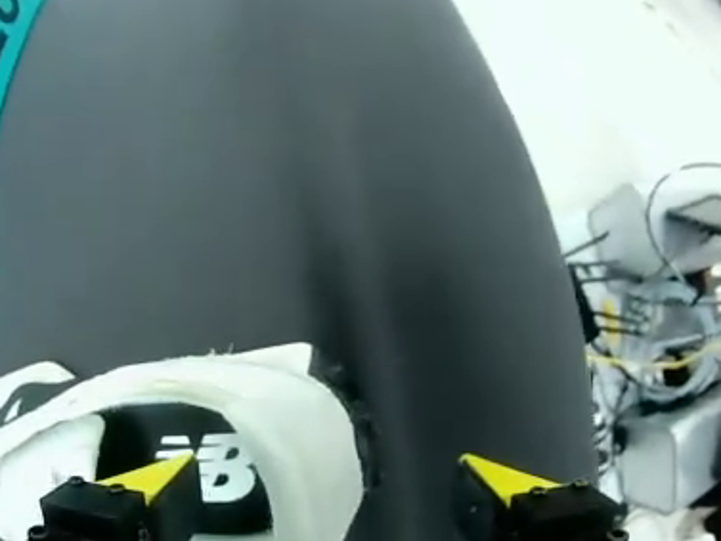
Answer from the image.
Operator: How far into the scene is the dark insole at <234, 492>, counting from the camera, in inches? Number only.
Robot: 5.4
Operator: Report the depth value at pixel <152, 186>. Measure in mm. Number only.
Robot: 216
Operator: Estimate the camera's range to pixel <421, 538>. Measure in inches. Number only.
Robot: 6.9
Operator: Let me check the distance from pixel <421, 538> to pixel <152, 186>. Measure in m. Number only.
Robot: 0.250
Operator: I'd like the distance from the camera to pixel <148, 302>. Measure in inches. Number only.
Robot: 7.8
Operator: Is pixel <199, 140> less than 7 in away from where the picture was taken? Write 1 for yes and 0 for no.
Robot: 0
